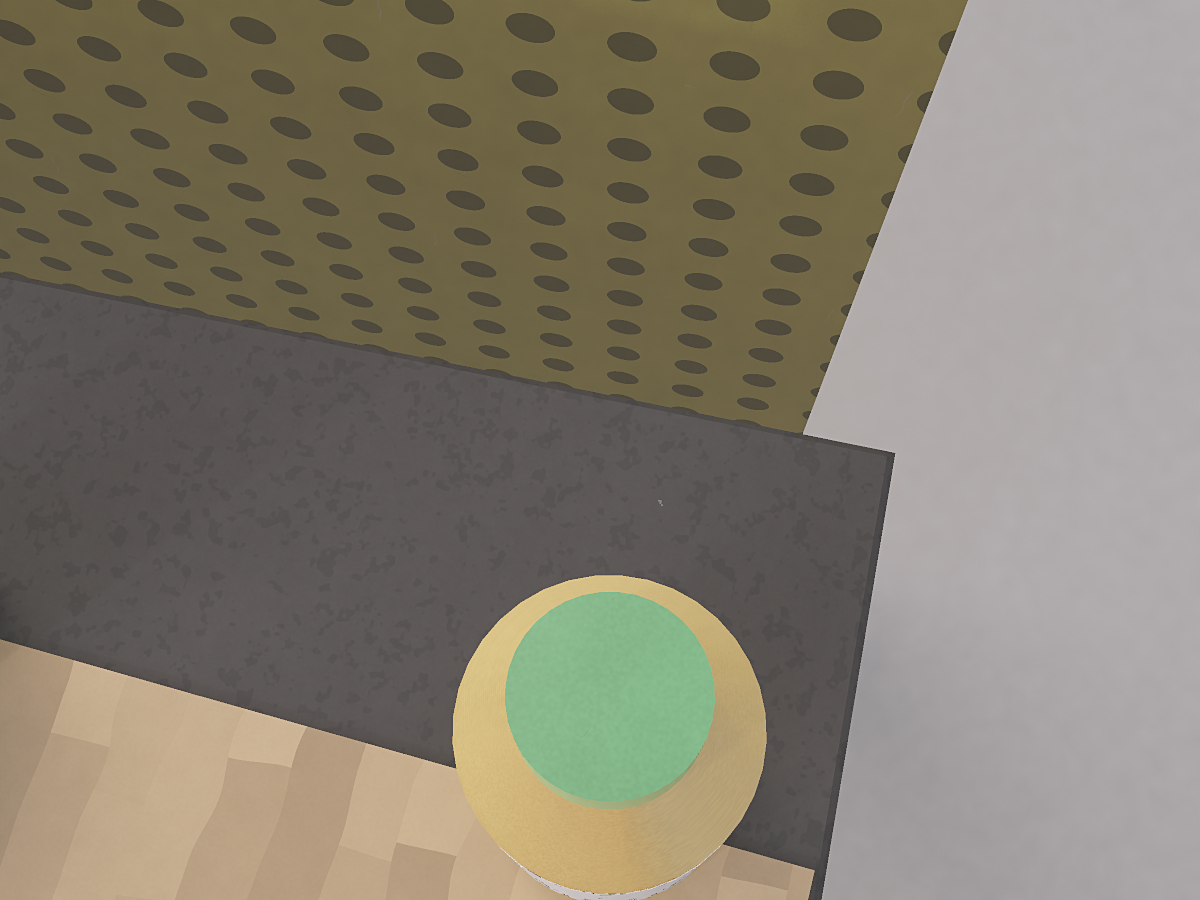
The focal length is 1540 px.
Q1. Which has the larger distance to the camera, point (533, 633) or point (931, 535)?
a. point (533, 633)
b. point (931, 535)
A1. b.

Q2. In the actual world, the bottle @ (609, 736) is how far from point (670, 614)?
A2. 20 mm

Q3. Report the depth value at the bottle @ (609, 736).
a. 474 mm
b. 218 mm
A3. b.

Q4. Okay, how far behind point (672, 789) does point (946, 451) sit?
a. 985 mm
b. 3509 mm
c. 1859 mm
d. 6623 mm
A4. a.

Q5. How far into the scene is point (1059, 224), counting from the camera?
a. 1277 mm
b. 4484 mm
c. 8400 mm
d. 2393 mm
A5. a.

Q6. How far from the camera would you say point (670, 614) is?
a. 108 mm
b. 948 mm
c. 460 mm
d. 223 mm
A6. d.

